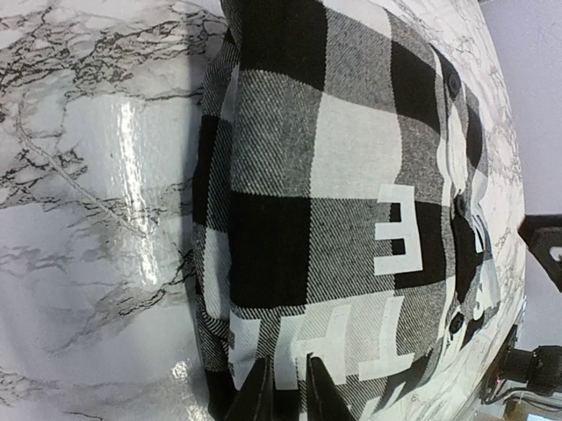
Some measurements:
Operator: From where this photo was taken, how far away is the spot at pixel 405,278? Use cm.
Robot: The spot at pixel 405,278 lies at roughly 11.2 cm from the camera.
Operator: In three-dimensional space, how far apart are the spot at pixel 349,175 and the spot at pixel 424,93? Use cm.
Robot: Straight-line distance, the spot at pixel 349,175 to the spot at pixel 424,93: 6.8 cm.
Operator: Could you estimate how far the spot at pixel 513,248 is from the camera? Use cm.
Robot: From the lens, the spot at pixel 513,248 is about 41.1 cm away.
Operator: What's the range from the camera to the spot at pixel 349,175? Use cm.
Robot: From the lens, the spot at pixel 349,175 is about 9.9 cm away.
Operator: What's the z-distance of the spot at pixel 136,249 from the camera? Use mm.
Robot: The range from the camera to the spot at pixel 136,249 is 104 mm.
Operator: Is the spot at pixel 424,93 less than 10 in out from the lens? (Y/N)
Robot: Y
